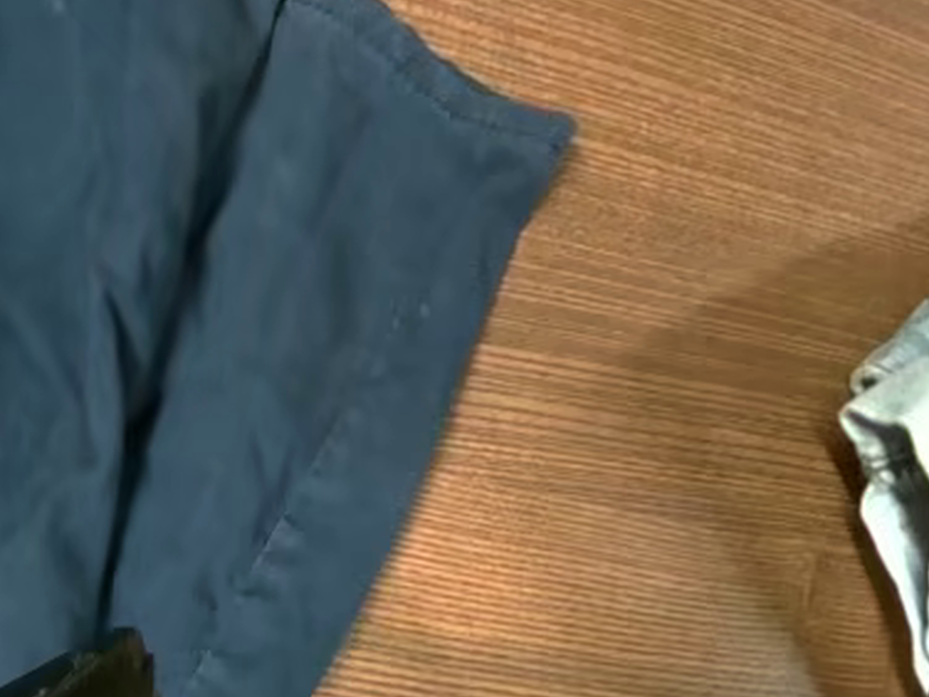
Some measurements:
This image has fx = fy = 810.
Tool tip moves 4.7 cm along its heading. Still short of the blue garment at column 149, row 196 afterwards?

yep

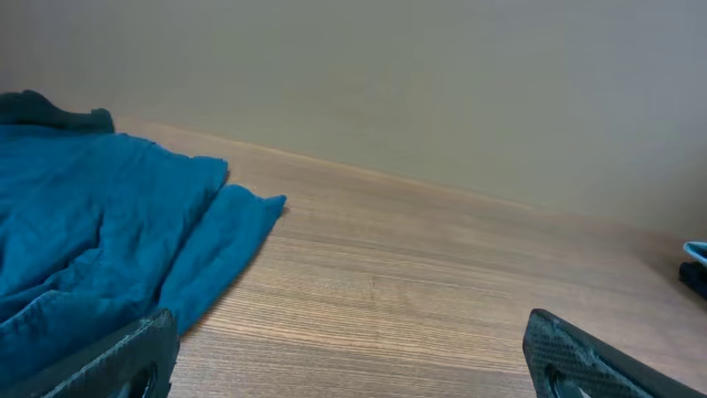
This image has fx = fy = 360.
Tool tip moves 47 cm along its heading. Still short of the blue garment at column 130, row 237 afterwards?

nope

